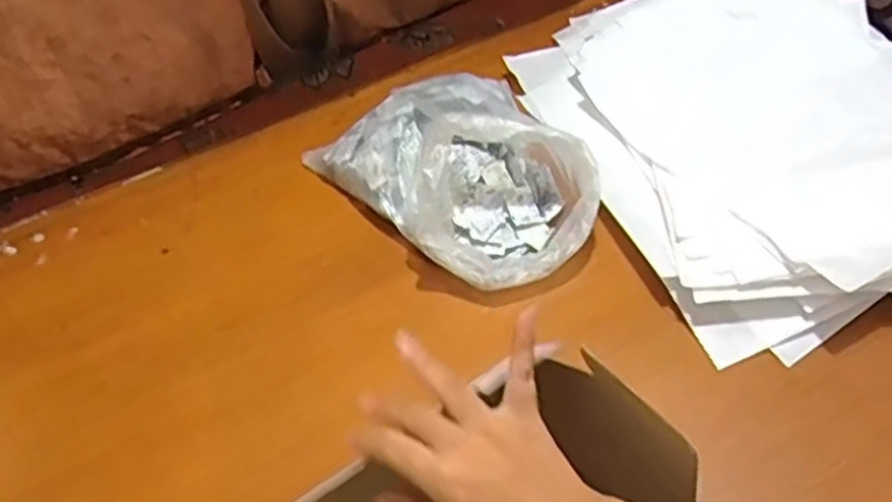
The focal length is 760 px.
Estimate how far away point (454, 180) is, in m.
0.651
